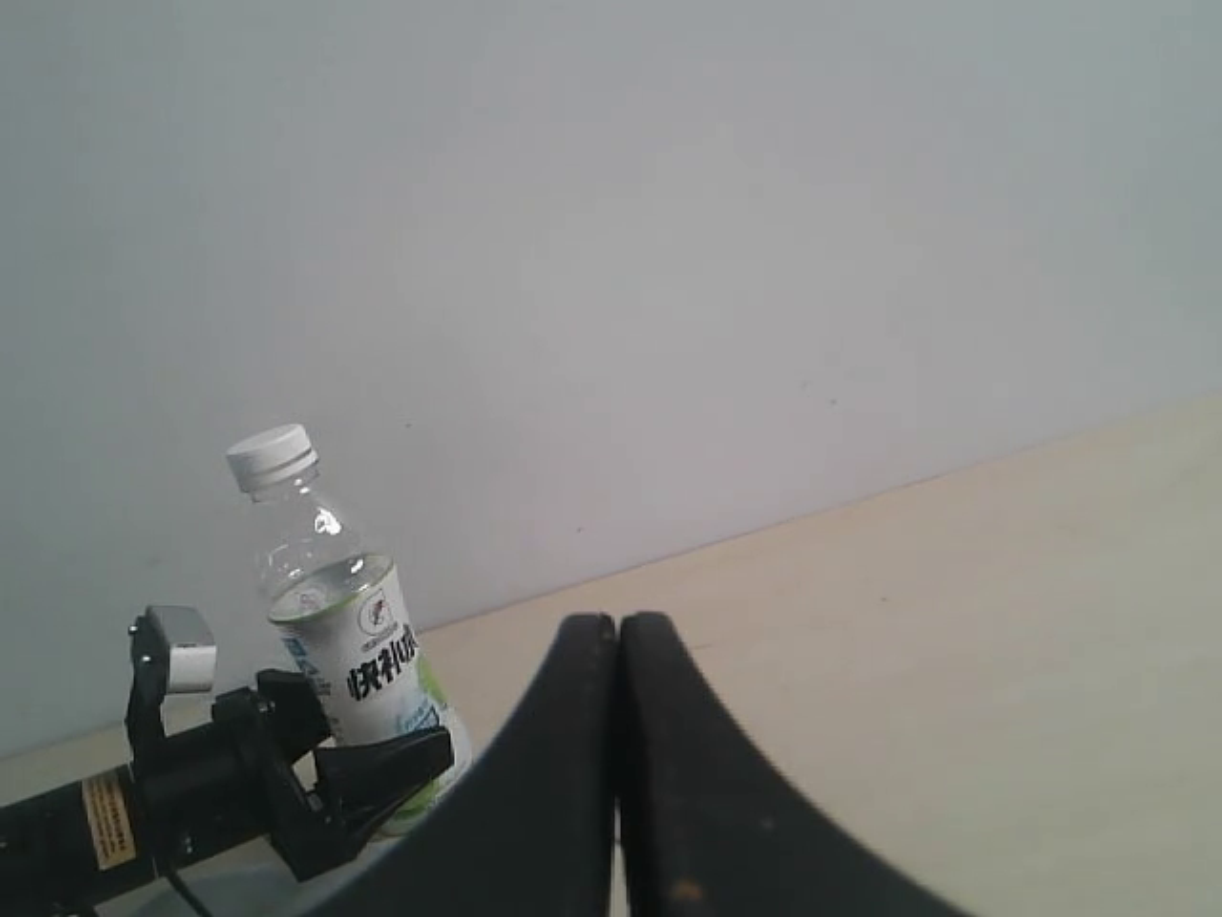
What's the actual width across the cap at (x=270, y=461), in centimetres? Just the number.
3.6
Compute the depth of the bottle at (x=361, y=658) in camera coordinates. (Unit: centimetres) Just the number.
46.7
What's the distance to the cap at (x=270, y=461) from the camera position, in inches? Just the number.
17.6
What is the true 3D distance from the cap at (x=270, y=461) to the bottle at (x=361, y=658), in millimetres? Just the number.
107
